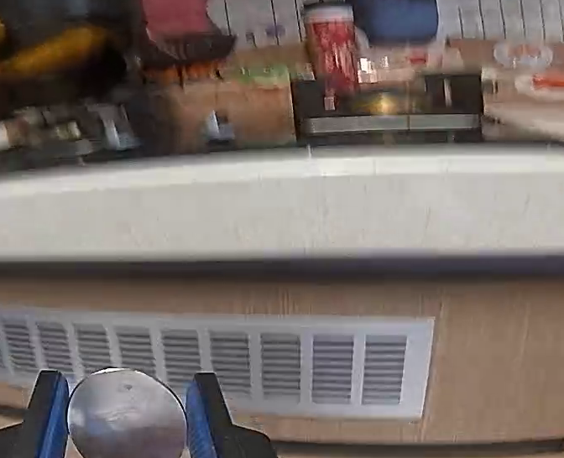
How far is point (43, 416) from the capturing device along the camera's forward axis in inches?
3.51

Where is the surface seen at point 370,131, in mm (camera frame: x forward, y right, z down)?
(540, 97, -102)

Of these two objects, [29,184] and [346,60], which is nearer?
[29,184]

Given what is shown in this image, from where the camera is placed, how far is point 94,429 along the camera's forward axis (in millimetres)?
107

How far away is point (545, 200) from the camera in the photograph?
11.33 inches

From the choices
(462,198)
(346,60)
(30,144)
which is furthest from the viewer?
(346,60)

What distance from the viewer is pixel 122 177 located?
0.322 meters

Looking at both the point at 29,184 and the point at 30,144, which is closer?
the point at 29,184

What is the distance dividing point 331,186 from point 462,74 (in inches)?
11.51

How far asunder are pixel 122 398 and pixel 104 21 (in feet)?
1.760

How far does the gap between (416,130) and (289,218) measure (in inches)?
11.03

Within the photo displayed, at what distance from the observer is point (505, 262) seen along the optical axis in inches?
12.89

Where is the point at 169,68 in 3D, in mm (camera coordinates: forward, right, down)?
(880, -191, -289)

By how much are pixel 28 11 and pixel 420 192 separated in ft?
1.476

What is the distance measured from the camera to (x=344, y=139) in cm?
54.0

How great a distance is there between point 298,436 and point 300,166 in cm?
21.1

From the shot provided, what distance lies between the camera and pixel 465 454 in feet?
1.255

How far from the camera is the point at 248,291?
35.5 centimetres

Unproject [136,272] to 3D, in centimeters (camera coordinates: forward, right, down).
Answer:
(36.3, -10.5, 3.1)

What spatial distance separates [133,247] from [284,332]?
12.1 cm

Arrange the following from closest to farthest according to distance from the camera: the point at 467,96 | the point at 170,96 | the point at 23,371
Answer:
1. the point at 23,371
2. the point at 467,96
3. the point at 170,96

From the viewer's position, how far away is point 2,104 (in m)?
0.538
